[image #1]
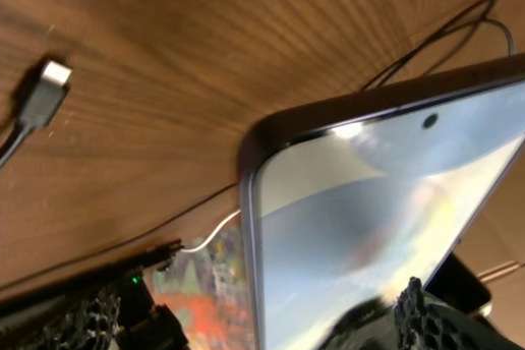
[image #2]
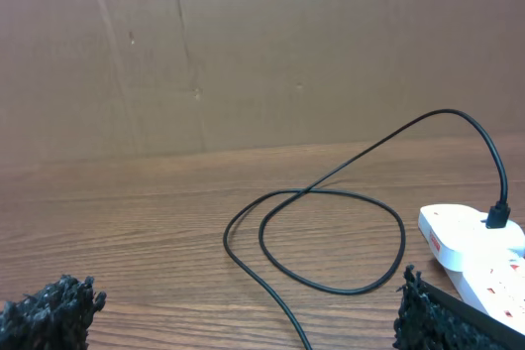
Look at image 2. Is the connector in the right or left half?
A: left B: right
B
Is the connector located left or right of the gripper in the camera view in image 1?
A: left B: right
A
